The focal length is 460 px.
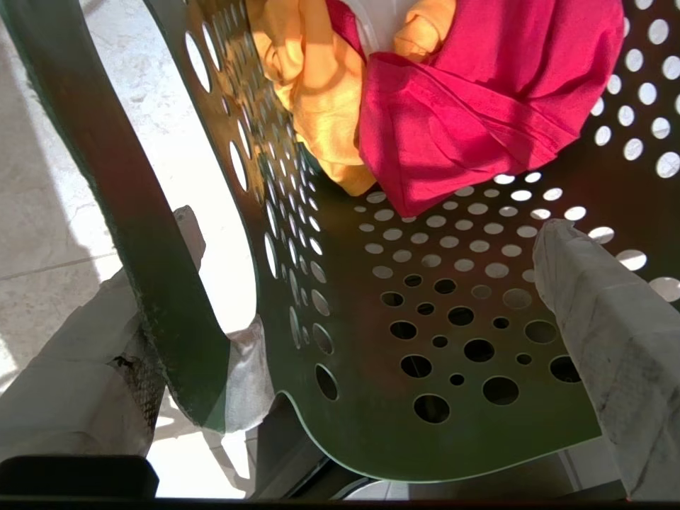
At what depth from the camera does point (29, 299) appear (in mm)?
524

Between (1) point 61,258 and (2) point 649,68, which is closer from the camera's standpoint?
(2) point 649,68

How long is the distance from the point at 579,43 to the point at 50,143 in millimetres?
470

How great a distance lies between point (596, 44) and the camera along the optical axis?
10.50 inches

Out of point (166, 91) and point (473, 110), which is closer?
point (473, 110)

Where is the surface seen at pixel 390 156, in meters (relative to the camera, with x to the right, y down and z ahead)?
(0.029, -0.057, 0.266)

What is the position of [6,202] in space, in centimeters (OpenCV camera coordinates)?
(-35.4, -5.5, 47.2)

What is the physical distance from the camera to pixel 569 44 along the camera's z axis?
10.33 inches

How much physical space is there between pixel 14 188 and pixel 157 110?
173 millimetres

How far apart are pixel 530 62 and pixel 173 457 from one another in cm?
68.7

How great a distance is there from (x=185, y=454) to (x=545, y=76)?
674 mm

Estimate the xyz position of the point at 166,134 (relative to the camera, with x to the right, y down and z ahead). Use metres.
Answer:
(-0.183, -0.126, 0.476)

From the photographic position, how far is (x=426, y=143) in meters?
0.264

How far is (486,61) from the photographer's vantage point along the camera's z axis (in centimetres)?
26.6

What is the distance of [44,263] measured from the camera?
1.673 ft

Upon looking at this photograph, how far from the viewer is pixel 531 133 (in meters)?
0.290

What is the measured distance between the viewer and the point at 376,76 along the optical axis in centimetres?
23.9

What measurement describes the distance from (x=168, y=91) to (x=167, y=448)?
503 millimetres

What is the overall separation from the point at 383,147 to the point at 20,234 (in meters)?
0.440

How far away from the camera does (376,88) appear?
0.242 m
